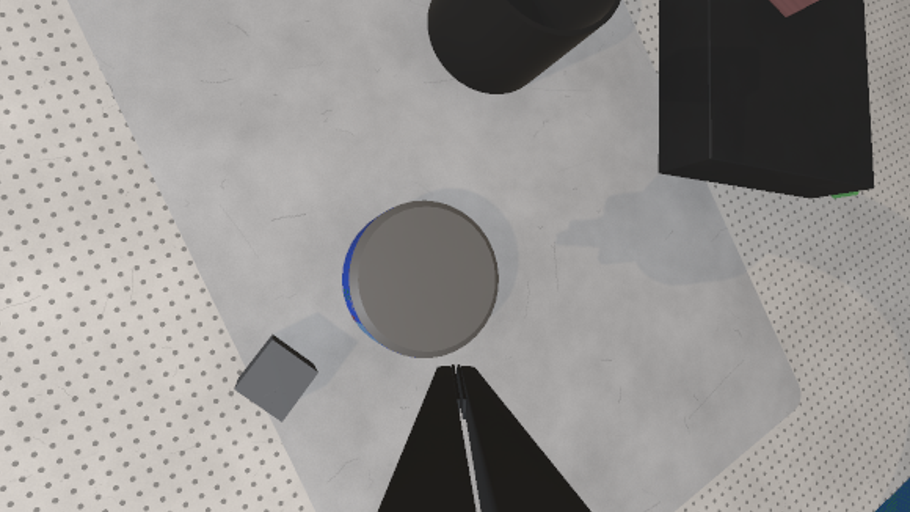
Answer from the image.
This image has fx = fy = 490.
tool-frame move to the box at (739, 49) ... right by 207 millimetres, up by 129 millimetres, forward by 202 millimetres
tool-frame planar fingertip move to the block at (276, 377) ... left by 81 millimetres, down by 43 millimetres
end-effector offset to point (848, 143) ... right by 297 millimetres, up by 66 millimetres, forward by 208 millimetres
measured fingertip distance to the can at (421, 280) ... 104 millimetres
